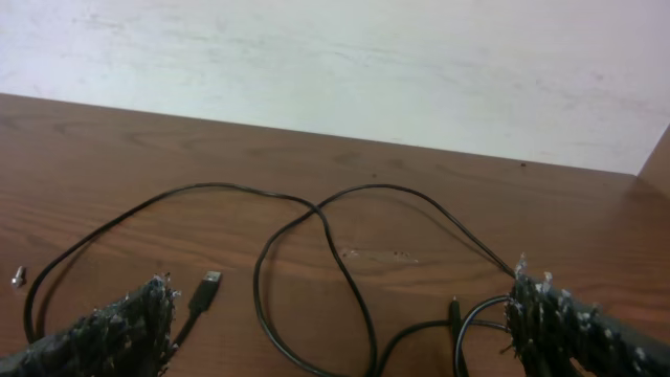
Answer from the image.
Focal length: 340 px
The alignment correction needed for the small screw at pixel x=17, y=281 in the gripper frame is 26.1 cm to the left and 11.5 cm down.
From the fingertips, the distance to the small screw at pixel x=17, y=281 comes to 32.1 cm.
